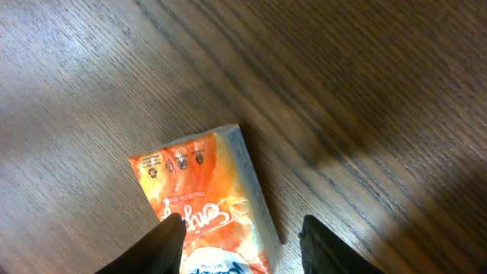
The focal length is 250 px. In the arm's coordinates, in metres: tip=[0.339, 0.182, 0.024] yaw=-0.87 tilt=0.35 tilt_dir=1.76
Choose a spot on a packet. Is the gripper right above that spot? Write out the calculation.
Packet: at (196, 177)
Where the gripper would land: (247, 214)
Gap right in the image ≈ -0.022 m
Gap up in the image ≈ 0.014 m
Image right, in the arm's axes = (cos(yaw), sin(yaw)) = (cos(-0.87), sin(-0.87)) = (0.645, -0.764)
Image up, in the arm's axes = (-sin(yaw), cos(yaw)) = (0.764, 0.645)
Move = gap right × image right + gap up × image up = -0.022 × (0.645, -0.764) + 0.014 × (0.764, 0.645) = (-0.003, 0.026) m
Target = tip + move = (0.339, 0.182) + (-0.003, 0.026) = (0.336, 0.208) m
Length of the move = √((-0.003)² + 0.026²) = 0.026 m
Lined up (within 0.02 m)? 0.026 ≥ 0.02, so no
